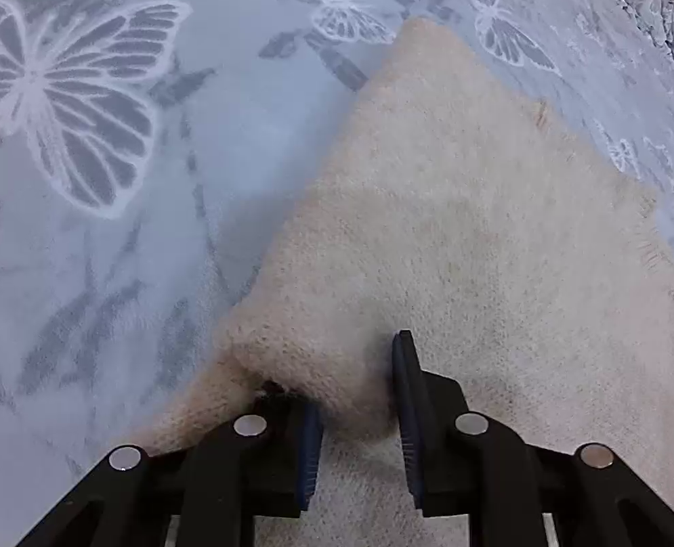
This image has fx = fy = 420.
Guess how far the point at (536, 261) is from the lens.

Approximately 18.2 centimetres.

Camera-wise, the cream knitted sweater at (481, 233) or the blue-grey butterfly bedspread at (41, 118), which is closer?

The blue-grey butterfly bedspread sits closer.

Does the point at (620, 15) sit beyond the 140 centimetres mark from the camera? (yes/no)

No.

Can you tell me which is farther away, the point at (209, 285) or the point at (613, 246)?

I think the point at (613, 246).

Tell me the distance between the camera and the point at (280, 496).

It's 6.7 centimetres away.

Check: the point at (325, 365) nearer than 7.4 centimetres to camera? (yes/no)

No.

